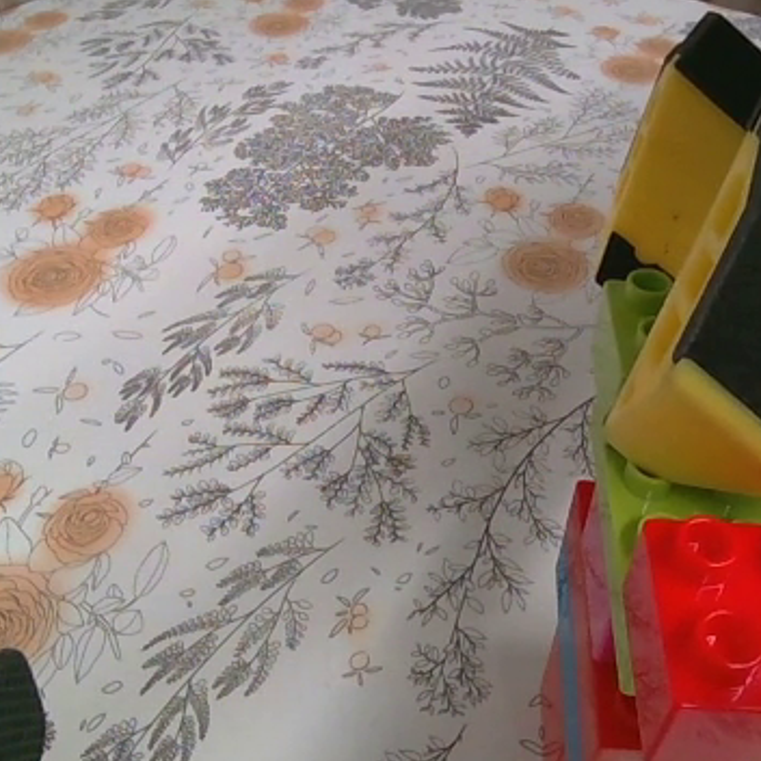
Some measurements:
I want to add a text label beside the red two-by-two studded plastic brick at (751, 623) on its side away from the gripper. Should it go to the right or left of the red two-by-two studded plastic brick at (751, 623)? Right.
Would nudging the camera rightward bring the lime-green studded brick at (634, 496) closer to the middle of the view? Yes.
